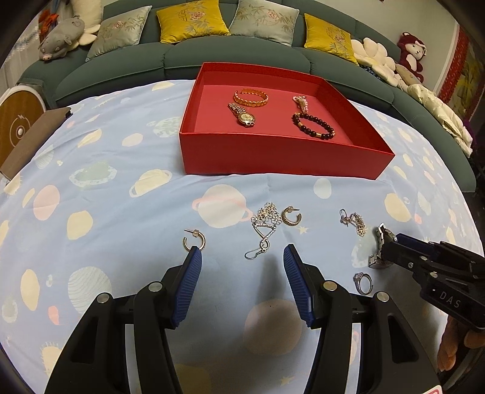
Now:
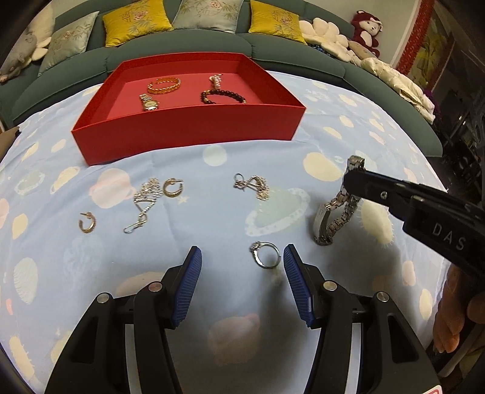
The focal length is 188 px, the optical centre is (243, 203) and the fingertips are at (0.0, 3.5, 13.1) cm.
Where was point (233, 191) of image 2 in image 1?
[340, 226]
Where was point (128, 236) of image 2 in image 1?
[250, 262]
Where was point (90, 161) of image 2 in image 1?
[189, 169]
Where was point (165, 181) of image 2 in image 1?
[283, 209]
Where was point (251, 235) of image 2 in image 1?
[355, 267]
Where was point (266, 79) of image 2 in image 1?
[353, 113]
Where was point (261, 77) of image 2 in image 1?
[346, 109]
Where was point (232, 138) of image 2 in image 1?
[333, 172]
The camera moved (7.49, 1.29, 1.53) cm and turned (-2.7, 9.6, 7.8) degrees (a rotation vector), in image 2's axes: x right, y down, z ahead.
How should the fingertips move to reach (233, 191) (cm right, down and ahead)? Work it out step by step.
Match in image 1: (340, 226)
Lens distortion: too large to triangulate
Depth by eye ≈ 16.1 cm
Right of the camera = (x - centre x) × depth / focal length = (233 - 243) × 16.1 / 188 = -0.9 cm
Down from the camera = (y - centre y) × depth / focal length = (191 - 203) × 16.1 / 188 = -1.0 cm
From the fingertips = (right, down, depth) - fingertips = (-0.9, -1.0, 16.1) - (0.0, 3.5, 13.1) = (-0.9, -4.5, 3.0) cm
Would the fingertips close on that exact spot? no
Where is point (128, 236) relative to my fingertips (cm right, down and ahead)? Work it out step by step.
Match in image 1: (250, 262)
Lens distortion: too large to triangulate
Depth by eye ≈ 12.1 cm
Right of the camera ≈ -8.6 cm
Down from the camera ≈ 2.5 cm
From the fingertips = (right, down, depth) - fingertips = (-8.6, 2.5, 12.1) - (0.0, 3.5, 13.1) = (-8.6, -1.0, -1.0) cm
Would the fingertips close on that exact spot? no
